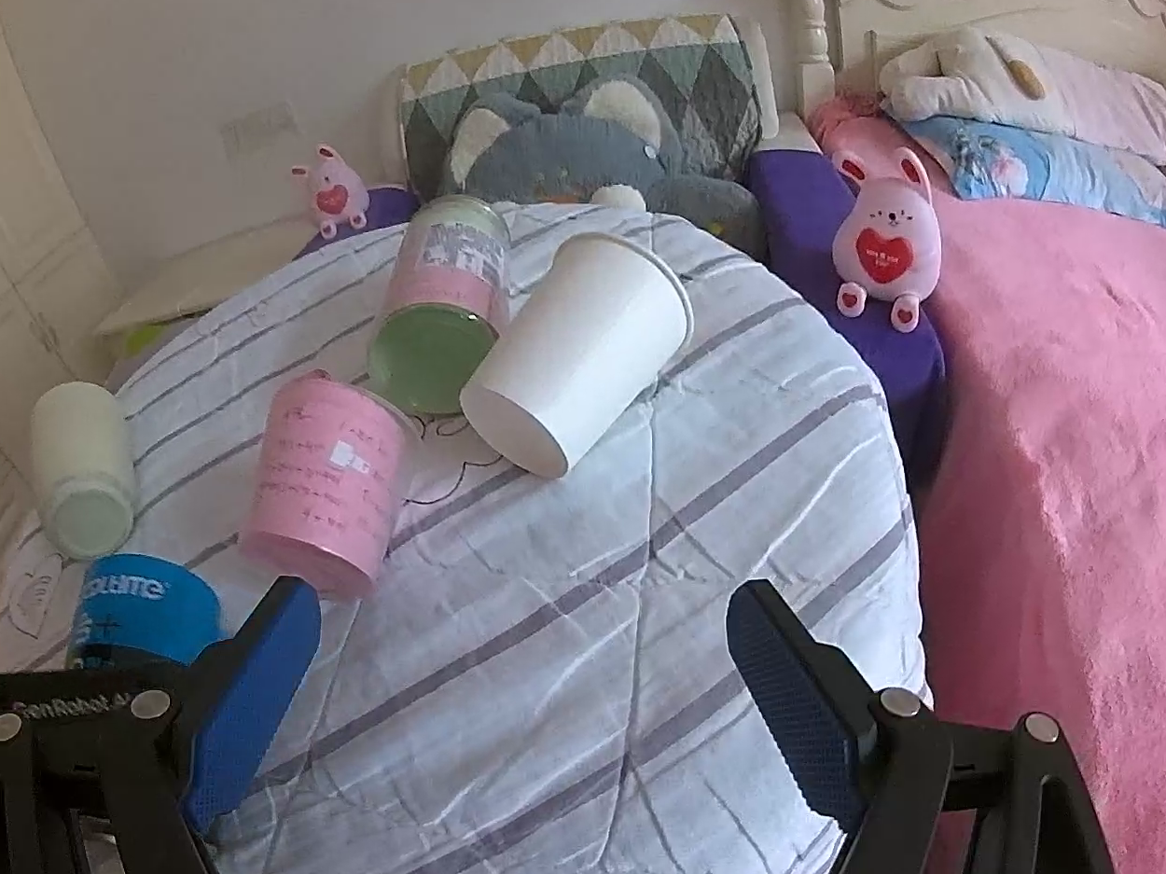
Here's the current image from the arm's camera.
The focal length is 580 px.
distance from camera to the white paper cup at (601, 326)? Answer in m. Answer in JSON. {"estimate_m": 0.217}
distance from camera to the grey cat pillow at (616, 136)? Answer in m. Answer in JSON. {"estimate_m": 0.811}
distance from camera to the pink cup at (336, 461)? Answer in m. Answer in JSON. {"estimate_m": 0.201}
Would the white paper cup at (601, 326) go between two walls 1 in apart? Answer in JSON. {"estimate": false}
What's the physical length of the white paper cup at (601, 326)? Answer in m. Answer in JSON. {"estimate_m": 0.104}
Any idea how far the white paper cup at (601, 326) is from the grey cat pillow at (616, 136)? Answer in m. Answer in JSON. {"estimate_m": 0.740}
